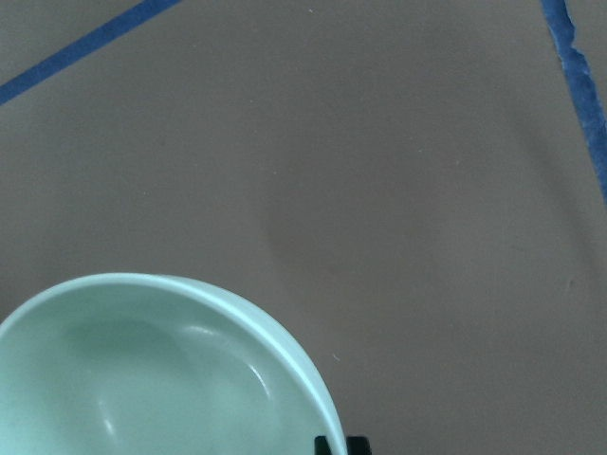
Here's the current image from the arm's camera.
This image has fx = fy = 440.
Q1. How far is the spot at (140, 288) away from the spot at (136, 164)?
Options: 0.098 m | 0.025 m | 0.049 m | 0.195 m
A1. 0.098 m

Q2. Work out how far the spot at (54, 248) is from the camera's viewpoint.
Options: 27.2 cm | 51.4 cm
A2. 27.2 cm

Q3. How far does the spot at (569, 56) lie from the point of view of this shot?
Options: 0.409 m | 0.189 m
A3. 0.189 m

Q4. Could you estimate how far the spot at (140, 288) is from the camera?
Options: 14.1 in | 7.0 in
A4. 7.0 in

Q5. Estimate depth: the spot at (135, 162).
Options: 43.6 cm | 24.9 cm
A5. 24.9 cm

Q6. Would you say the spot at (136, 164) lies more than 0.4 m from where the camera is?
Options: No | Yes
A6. No

